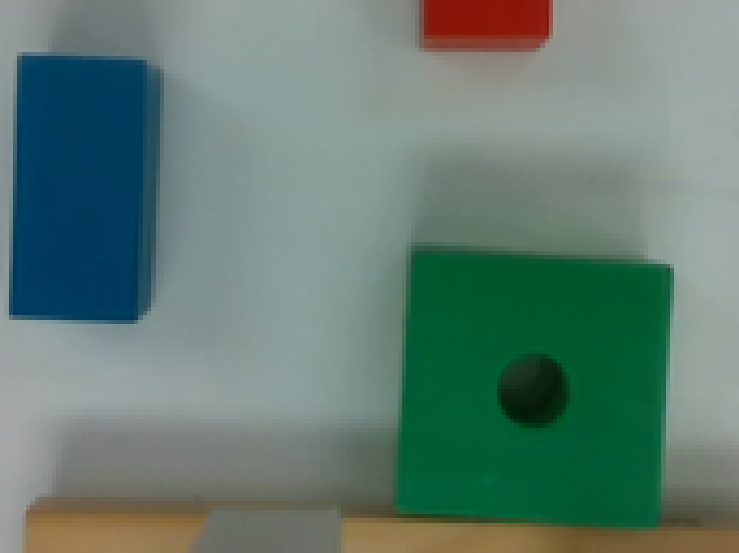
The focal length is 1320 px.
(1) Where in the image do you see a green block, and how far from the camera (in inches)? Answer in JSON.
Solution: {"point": [533, 386], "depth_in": 12.0}
